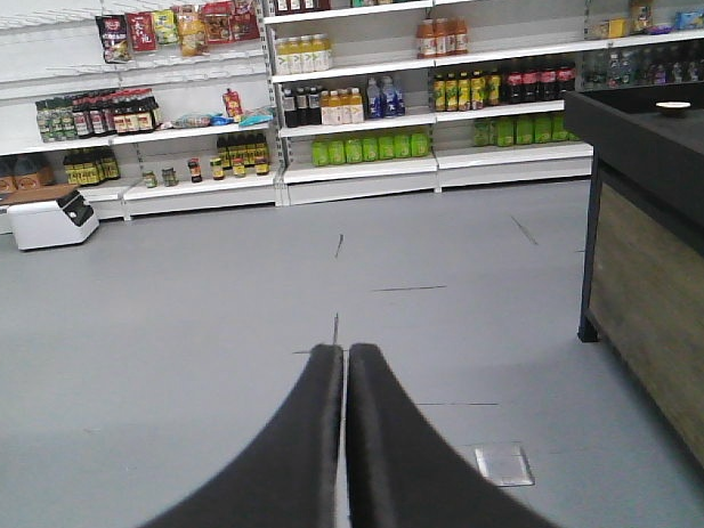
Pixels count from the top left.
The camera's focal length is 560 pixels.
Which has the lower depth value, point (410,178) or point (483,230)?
It looks like point (483,230) is nearer.
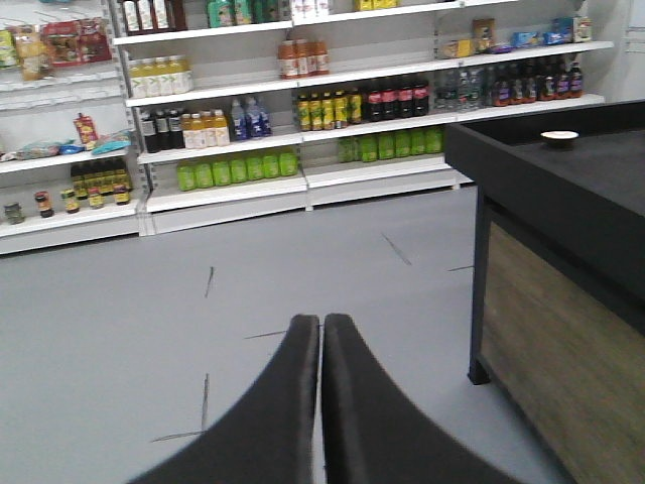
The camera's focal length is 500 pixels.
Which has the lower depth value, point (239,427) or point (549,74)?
It looks like point (239,427) is nearer.
